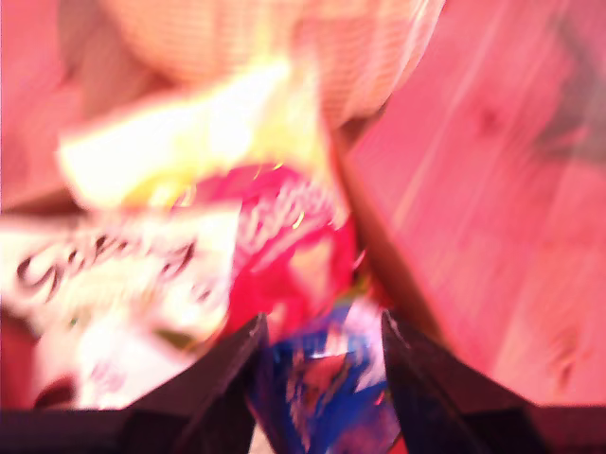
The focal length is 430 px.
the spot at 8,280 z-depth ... 7 inches
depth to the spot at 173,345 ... 7 inches
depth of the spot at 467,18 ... 13 inches
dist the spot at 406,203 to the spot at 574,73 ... 7 inches
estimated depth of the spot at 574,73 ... 13 inches
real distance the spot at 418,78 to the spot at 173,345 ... 10 inches
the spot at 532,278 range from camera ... 11 inches
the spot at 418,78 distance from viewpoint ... 12 inches
